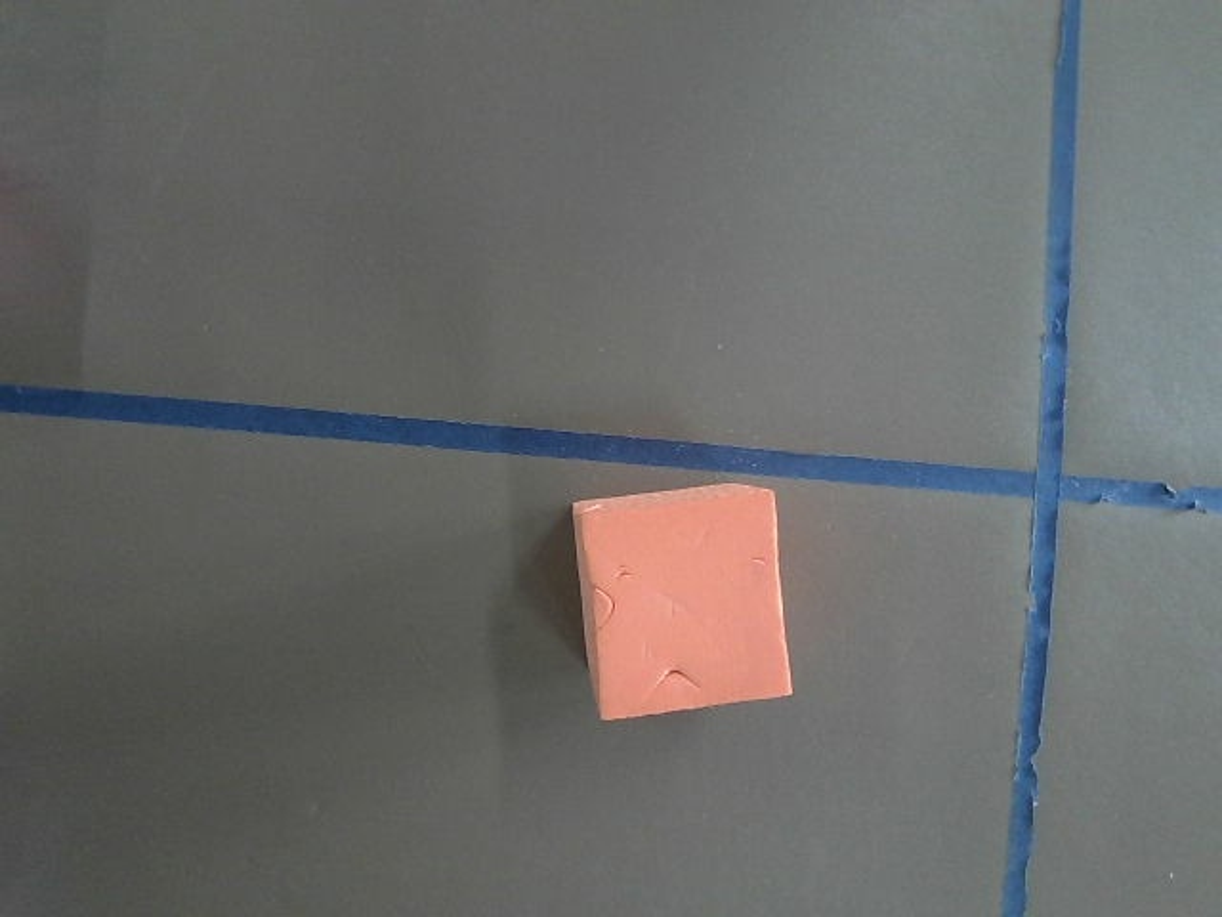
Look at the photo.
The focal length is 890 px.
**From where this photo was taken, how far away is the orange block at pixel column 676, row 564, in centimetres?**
26.2 centimetres, roughly.

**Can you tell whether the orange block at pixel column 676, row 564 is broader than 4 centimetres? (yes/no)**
Yes.

